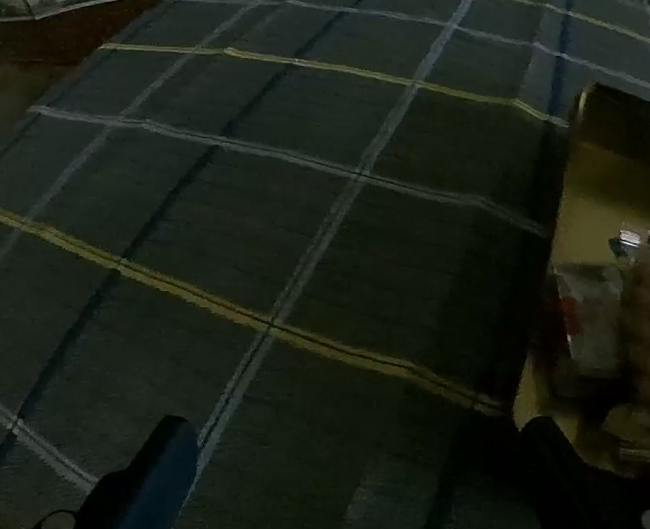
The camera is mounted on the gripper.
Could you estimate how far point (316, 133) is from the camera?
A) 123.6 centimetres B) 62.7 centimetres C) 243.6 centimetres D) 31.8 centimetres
D
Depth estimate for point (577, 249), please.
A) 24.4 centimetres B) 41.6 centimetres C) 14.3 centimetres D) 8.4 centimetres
A
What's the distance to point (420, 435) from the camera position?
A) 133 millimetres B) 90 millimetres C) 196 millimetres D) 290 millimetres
C
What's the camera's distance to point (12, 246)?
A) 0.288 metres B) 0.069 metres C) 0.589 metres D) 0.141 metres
A
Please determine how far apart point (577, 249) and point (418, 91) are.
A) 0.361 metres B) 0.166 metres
B
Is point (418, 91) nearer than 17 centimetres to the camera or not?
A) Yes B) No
B
